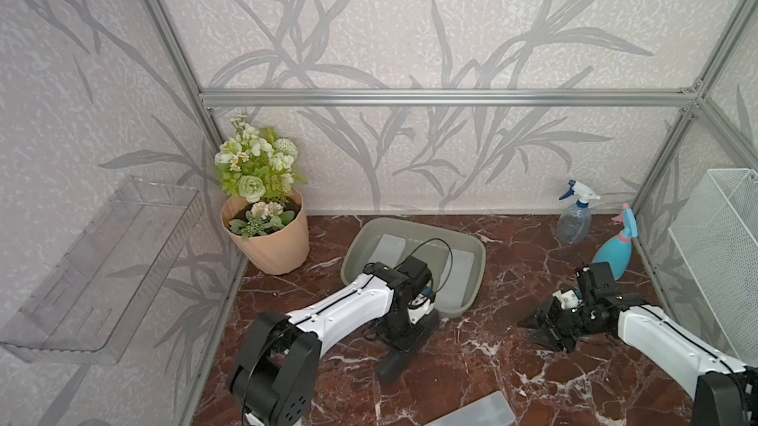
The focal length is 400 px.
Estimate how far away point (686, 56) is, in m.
0.91
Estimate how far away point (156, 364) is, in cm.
84.6
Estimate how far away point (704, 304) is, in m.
0.80
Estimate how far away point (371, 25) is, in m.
0.86
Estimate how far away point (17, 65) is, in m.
0.56
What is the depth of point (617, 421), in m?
0.85
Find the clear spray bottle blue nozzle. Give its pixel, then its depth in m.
(574, 223), 1.167 m
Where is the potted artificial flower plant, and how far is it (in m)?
(268, 218), 0.957 m
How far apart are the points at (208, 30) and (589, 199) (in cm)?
98.6
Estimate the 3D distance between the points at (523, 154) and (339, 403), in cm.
79.6
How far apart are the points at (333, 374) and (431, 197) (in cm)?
59.8
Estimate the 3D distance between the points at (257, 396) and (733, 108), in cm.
108.6
